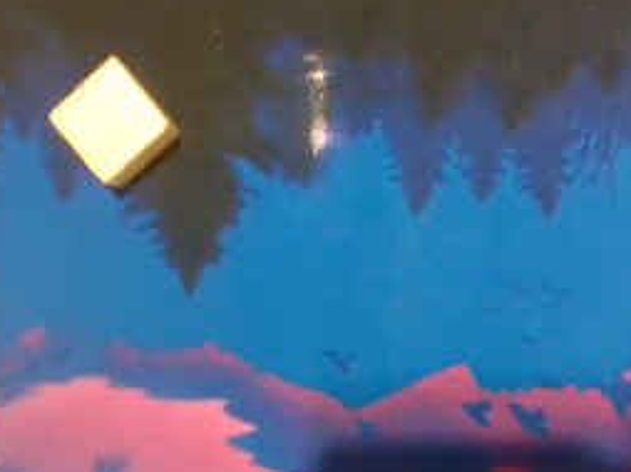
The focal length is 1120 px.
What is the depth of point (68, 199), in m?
0.42
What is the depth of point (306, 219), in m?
0.42
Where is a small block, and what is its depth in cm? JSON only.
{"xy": [110, 120], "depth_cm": 38.5}
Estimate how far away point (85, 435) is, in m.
0.43
